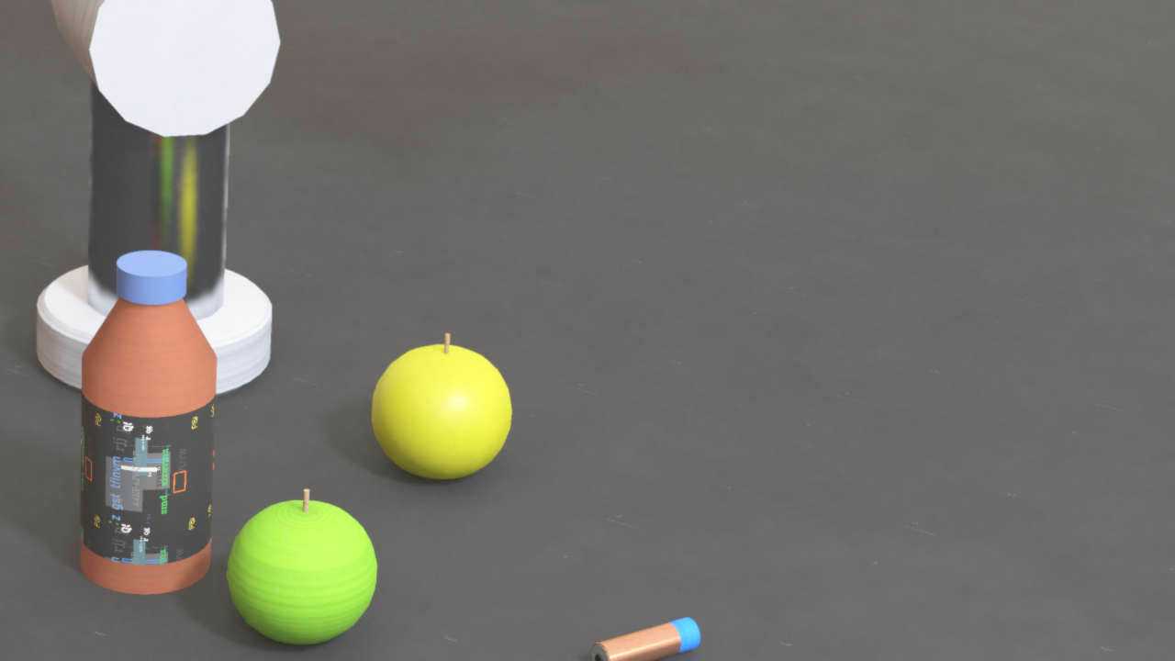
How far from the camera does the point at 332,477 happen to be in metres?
1.154

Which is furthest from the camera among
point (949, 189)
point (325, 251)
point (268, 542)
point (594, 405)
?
point (949, 189)

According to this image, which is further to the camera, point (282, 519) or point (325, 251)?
point (325, 251)

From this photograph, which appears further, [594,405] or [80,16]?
[594,405]

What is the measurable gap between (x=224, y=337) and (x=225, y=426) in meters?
0.050

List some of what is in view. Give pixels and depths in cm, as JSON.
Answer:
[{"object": "bottle", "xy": [148, 434], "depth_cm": 100.3}]

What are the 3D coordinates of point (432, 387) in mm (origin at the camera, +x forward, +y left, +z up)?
(1129, 76, -28)

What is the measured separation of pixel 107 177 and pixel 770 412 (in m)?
0.379

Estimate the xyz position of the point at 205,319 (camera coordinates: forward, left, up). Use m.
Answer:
(1.230, 0.204, 0.006)

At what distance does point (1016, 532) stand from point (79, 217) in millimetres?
624

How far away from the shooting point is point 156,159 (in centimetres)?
118.0

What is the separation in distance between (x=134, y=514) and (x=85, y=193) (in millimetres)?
507

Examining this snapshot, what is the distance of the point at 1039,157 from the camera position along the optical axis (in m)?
1.734

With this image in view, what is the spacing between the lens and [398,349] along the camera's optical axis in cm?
130.4

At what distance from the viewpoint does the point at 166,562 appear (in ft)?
3.384

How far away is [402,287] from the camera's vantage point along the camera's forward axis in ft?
4.549

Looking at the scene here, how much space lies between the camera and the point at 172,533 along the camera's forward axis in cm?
102.7

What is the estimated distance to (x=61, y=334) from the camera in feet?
3.960
